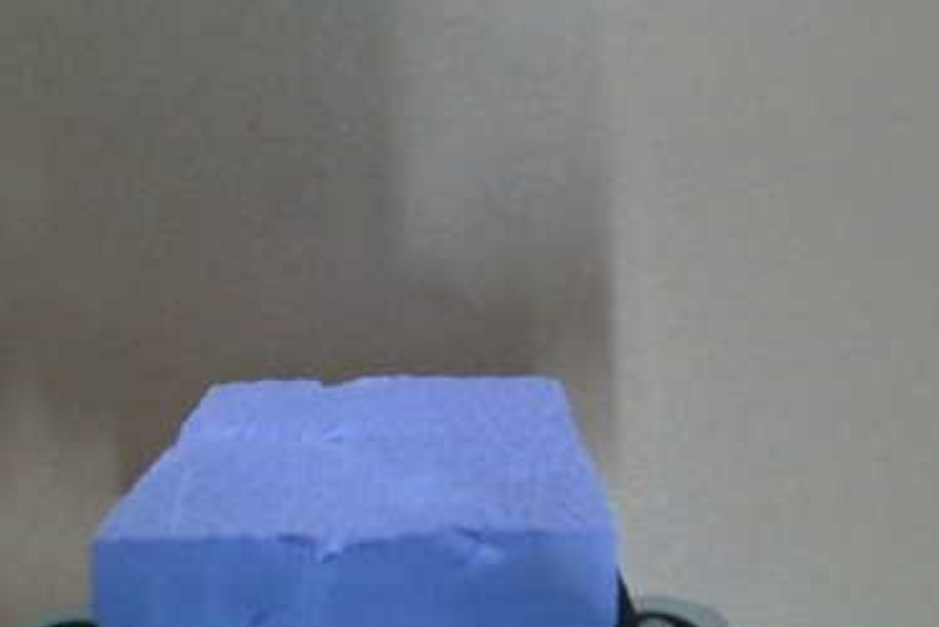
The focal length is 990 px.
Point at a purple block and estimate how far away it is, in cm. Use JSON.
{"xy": [356, 585], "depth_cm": 10.9}
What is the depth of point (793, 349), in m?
0.187
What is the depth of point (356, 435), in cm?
14.1
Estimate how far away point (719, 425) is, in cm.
18.5
